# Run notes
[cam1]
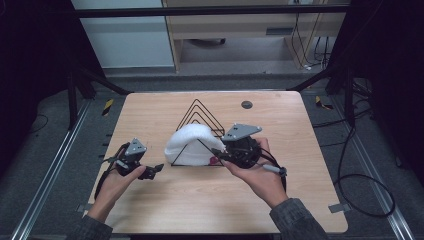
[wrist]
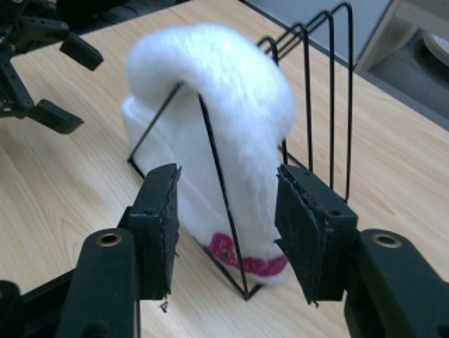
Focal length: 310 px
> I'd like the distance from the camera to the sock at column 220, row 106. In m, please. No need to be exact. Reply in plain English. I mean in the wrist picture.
The distance between the lens and the sock at column 220, row 106 is 0.18 m.
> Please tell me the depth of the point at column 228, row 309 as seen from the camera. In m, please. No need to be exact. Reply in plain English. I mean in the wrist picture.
The distance between the lens and the point at column 228, row 309 is 0.26 m.
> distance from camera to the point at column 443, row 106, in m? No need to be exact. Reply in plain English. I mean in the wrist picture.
The distance between the camera and the point at column 443, row 106 comes out to 1.48 m.
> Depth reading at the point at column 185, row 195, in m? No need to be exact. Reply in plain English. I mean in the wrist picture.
From where the picture was taken, the point at column 185, row 195 is about 0.27 m away.
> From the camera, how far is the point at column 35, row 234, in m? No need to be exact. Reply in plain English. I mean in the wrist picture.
Along the camera's viewing axis, the point at column 35, row 234 is 0.28 m out.
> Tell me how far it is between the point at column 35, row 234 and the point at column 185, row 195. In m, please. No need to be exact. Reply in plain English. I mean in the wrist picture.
The point at column 35, row 234 and the point at column 185, row 195 sit about 0.15 m from each other.
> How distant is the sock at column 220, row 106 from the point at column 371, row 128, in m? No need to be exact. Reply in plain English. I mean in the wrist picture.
The sock at column 220, row 106 lies at a distance from the point at column 371, row 128 of about 0.32 m.
